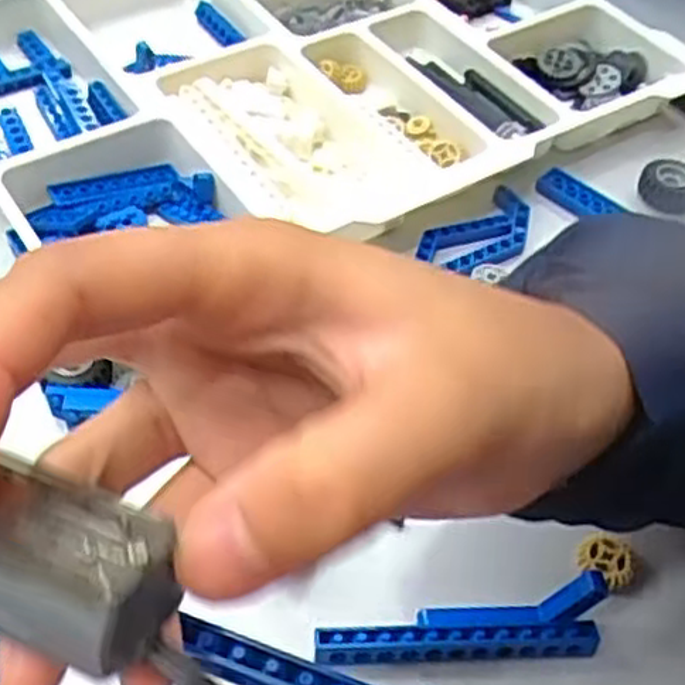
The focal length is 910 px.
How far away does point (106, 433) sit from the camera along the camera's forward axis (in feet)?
0.619

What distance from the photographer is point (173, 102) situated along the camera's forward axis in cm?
45.4

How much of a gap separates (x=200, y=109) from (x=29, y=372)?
331mm

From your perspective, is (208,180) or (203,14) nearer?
(208,180)

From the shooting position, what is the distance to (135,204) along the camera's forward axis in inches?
16.65

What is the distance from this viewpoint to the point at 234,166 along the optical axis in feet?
1.429

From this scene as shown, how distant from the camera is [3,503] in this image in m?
0.147

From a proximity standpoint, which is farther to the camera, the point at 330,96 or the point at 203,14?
the point at 203,14

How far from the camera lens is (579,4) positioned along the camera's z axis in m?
0.554

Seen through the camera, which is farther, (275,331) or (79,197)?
(79,197)

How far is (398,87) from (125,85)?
0.144 meters

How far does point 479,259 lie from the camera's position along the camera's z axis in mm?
430

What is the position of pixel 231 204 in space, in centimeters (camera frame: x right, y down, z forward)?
(-5.1, -6.4, 41.7)

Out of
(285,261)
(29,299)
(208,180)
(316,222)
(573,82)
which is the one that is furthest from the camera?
(573,82)

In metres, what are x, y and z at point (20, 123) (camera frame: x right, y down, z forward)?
(-0.165, -0.112, 0.461)

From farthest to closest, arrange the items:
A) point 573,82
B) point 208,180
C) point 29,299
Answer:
1. point 573,82
2. point 208,180
3. point 29,299

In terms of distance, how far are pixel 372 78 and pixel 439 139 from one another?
70 mm

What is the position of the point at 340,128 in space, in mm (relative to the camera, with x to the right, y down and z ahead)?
(-1, -112, 474)

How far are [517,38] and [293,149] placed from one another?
0.589 feet

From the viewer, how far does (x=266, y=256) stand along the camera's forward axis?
0.173m

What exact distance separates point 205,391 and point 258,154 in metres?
0.278

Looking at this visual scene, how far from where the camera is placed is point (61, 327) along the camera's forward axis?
0.151 metres

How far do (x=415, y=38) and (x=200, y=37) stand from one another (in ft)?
0.412
